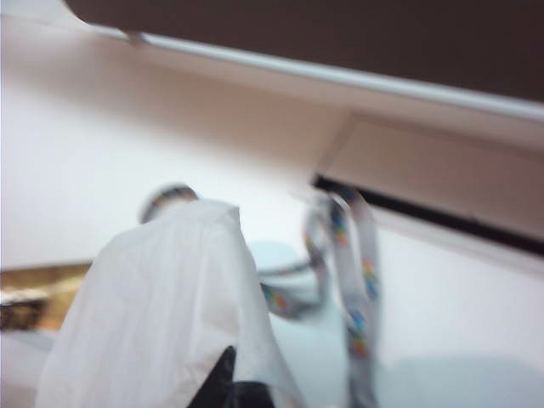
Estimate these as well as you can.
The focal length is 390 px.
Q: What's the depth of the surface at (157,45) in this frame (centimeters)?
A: Somewhere near 48.2 cm.
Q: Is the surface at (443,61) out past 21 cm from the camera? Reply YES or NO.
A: YES
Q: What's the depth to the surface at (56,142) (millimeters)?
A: Roughly 394 mm from the viewpoint.
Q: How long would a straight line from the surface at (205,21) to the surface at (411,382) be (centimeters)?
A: Estimated: 37.6 cm.
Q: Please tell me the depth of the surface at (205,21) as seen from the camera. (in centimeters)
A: 40.5 cm from the camera.
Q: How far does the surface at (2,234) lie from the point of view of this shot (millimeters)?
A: The camera is 331 mm from the surface at (2,234).
